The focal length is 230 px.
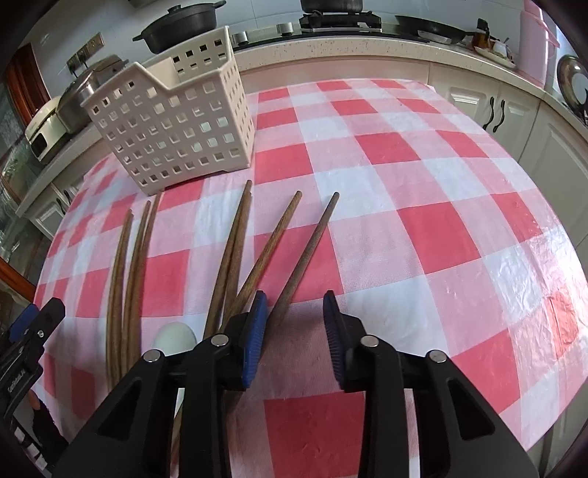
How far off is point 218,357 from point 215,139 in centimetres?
18.7

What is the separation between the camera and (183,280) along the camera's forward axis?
0.158 m

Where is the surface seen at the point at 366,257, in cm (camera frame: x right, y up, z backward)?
(4.8, -0.9, -14.7)

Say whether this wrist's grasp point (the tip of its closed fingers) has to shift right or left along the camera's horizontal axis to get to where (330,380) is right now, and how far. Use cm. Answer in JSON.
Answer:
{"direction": "right", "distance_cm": 1.9}

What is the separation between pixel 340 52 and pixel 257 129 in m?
0.249

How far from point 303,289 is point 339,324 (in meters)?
0.055

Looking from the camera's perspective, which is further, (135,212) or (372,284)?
(135,212)

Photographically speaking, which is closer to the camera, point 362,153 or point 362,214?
point 362,214

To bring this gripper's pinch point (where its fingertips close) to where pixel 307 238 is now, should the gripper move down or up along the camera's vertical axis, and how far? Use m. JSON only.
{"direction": "up", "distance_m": 0.040}

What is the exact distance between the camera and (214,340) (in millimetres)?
75

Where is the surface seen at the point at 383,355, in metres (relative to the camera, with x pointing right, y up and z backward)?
(0.031, -0.039, -0.068)

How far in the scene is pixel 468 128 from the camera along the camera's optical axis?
0.225 m

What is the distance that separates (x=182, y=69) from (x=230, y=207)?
17.8 cm

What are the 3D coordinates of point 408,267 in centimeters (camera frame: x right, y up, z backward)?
(7.5, -1.6, -13.7)

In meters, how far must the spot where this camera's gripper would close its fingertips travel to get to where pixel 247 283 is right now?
0.037

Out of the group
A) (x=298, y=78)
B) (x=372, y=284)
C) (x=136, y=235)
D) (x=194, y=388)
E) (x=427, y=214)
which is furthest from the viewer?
(x=298, y=78)

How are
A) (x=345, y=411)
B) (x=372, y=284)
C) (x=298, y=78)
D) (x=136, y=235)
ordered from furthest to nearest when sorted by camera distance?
(x=298, y=78)
(x=136, y=235)
(x=372, y=284)
(x=345, y=411)

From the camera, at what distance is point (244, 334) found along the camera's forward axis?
0.083 meters

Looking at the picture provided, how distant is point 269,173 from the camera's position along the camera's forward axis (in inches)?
8.27

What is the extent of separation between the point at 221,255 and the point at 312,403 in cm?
12.1

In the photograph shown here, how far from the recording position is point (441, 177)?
17.7cm

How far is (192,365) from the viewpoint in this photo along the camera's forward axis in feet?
0.202

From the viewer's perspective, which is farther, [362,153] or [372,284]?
[362,153]

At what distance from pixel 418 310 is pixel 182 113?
23.6 cm

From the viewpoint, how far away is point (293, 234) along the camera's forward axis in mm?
166

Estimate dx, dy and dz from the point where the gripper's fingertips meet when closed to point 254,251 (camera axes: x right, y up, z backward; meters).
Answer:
(-0.030, 0.031, -0.034)

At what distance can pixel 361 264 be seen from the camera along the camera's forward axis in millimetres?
144
